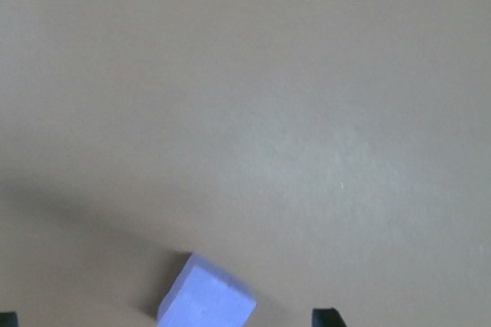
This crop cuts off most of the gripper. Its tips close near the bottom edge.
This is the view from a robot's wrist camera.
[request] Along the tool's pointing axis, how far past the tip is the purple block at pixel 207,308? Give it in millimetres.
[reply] 209 millimetres.
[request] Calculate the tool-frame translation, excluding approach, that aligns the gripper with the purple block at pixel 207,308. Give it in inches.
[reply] Right 0.7 inches; down 3.9 inches.
